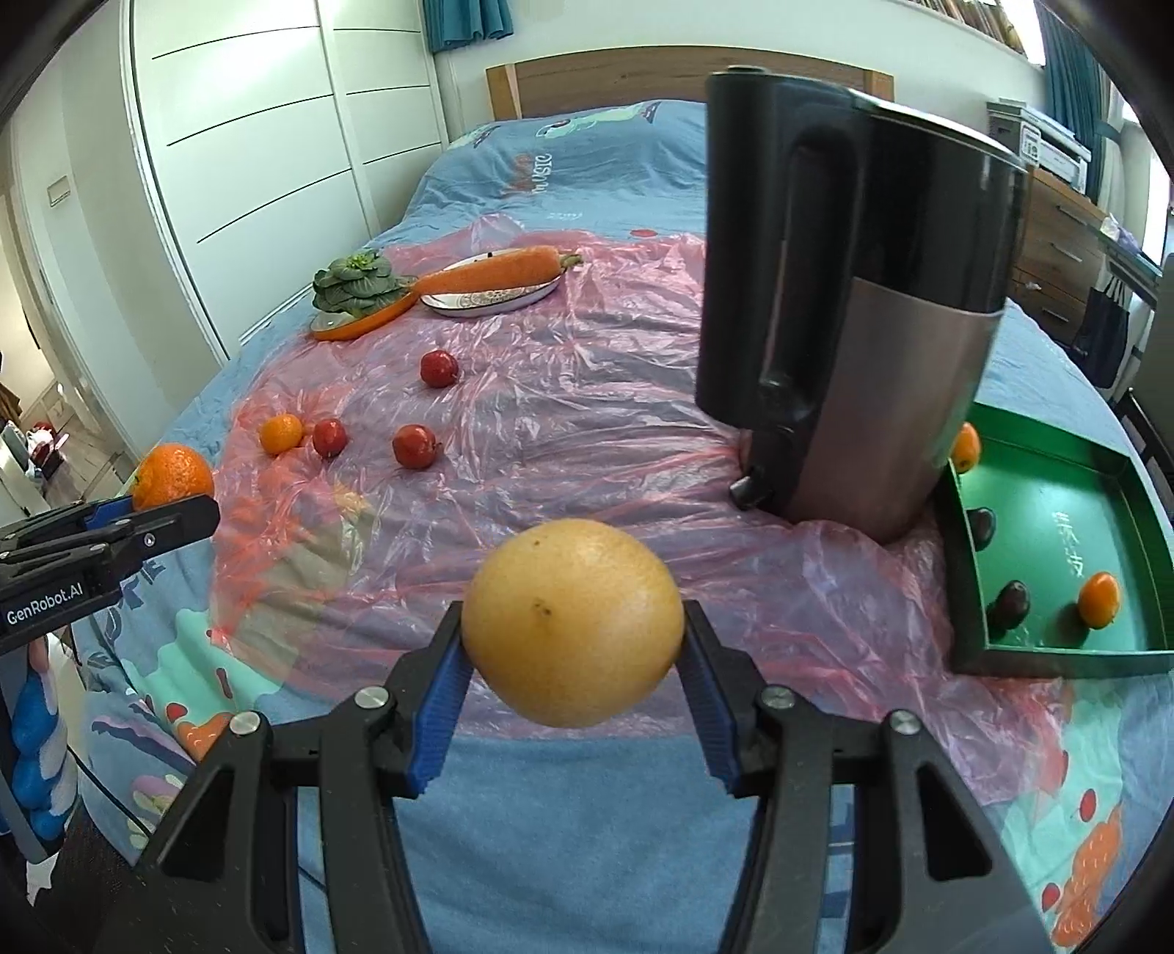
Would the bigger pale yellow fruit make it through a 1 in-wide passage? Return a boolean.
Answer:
false
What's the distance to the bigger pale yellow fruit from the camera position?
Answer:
about 3.3 in
